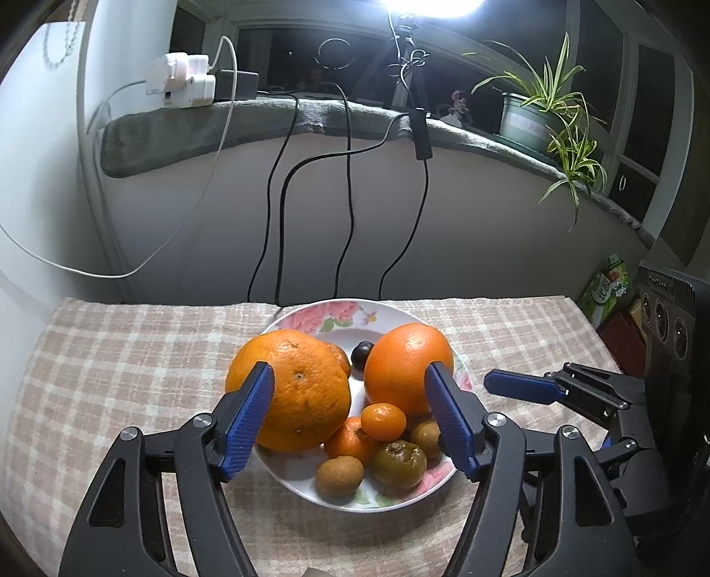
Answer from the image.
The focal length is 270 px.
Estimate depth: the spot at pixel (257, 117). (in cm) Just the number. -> 26.0
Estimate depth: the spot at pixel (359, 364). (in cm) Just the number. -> 22.1
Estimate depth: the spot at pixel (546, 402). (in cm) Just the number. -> 13.4
